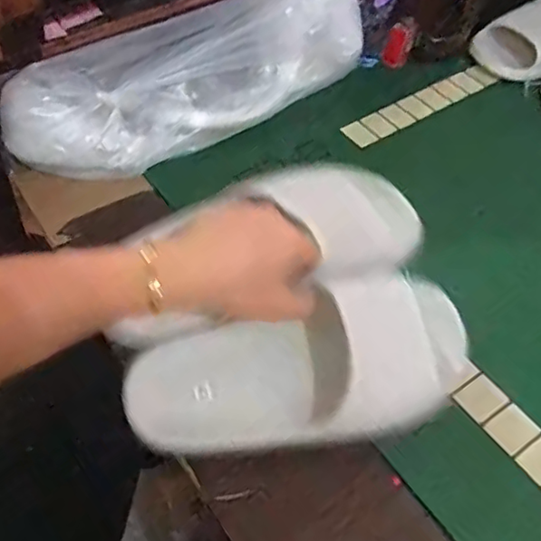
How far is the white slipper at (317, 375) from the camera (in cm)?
44.3
